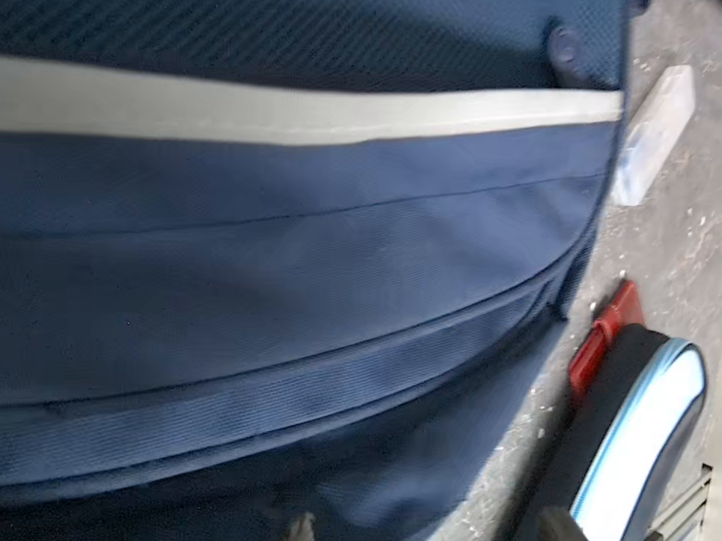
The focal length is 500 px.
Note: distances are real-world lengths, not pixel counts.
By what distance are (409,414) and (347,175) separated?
0.081 metres

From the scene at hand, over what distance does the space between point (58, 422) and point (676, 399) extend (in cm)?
39.3

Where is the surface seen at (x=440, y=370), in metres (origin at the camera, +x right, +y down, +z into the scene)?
(0.027, 0.030, 0.159)

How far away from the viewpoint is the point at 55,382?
99 millimetres

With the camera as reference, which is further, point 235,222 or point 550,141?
point 550,141

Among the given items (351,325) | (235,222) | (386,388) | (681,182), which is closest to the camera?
(235,222)

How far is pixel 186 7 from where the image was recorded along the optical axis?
0.088m

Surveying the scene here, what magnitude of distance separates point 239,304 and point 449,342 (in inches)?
2.76

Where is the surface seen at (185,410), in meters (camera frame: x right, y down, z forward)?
(-0.037, 0.028, 0.116)

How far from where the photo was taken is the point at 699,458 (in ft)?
2.087

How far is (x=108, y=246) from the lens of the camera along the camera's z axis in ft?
0.309

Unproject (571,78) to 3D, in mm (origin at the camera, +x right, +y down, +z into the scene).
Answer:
(69, -59, 156)

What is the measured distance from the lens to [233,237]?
4.14 inches

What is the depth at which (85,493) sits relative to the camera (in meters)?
0.115

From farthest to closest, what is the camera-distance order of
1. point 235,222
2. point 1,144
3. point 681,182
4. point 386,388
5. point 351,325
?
point 681,182
point 386,388
point 351,325
point 235,222
point 1,144

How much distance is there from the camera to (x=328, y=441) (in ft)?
0.485

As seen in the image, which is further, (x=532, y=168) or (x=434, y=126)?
(x=532, y=168)

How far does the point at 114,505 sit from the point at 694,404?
1.347 feet

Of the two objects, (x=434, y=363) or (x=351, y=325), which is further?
(x=434, y=363)

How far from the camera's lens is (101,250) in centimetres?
9.4

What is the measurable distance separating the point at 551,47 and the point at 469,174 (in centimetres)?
5.7

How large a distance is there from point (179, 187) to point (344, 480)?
9.1cm

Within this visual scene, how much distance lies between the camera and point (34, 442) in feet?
0.339
